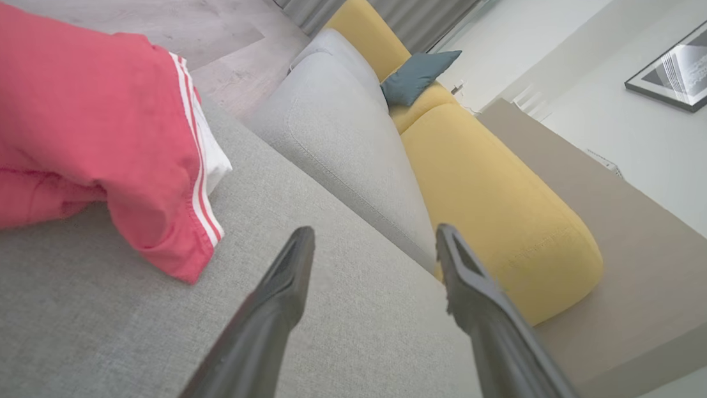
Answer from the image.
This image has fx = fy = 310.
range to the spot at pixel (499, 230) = 80.8cm
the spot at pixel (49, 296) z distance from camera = 16.3cm
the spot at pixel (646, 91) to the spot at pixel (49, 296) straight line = 206.8cm
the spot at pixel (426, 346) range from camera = 37.9cm
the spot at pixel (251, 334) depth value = 6.7cm
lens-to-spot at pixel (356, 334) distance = 30.3cm
